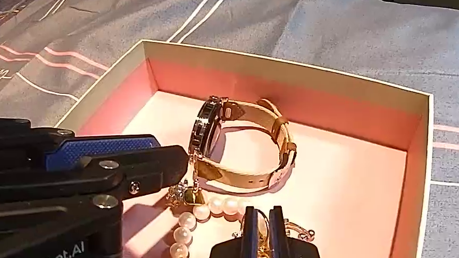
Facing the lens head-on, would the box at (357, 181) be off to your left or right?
left
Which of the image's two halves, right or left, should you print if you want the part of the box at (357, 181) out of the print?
left
